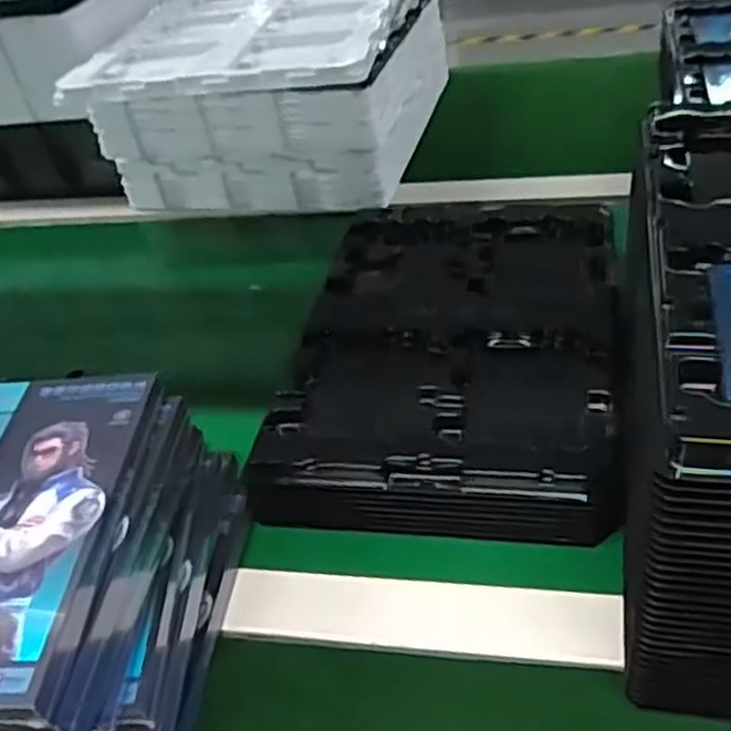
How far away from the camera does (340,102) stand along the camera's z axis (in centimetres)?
69.3

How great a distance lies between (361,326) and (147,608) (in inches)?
9.82

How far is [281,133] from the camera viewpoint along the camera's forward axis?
2.382ft

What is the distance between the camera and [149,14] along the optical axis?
0.88 m

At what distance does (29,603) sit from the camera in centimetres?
30.2

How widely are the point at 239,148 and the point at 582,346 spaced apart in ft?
1.36

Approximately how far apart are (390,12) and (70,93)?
31.5cm

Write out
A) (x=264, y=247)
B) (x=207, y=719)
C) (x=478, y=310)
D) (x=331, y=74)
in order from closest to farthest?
(x=207, y=719) → (x=478, y=310) → (x=331, y=74) → (x=264, y=247)

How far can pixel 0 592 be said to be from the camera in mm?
308

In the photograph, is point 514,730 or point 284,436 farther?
point 284,436

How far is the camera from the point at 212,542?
0.44 metres

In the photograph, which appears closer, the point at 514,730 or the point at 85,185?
the point at 514,730

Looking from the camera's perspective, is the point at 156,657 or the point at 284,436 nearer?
the point at 156,657

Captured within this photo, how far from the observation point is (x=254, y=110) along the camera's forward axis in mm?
721

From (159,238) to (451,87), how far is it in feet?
1.43

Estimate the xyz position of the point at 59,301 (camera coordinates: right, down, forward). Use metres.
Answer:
(-0.423, -0.089, 1.093)

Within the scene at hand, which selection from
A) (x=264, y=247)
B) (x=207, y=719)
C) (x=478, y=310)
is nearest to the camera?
(x=207, y=719)

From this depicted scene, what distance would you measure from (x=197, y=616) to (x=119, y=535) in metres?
0.09

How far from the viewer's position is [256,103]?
2.347 feet

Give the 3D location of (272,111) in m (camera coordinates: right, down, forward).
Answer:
(-0.084, -0.232, 0.711)

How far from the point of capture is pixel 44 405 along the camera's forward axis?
0.39 m

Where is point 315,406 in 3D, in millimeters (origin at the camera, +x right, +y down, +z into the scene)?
(-32, 27, 509)

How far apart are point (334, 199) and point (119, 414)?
426 millimetres
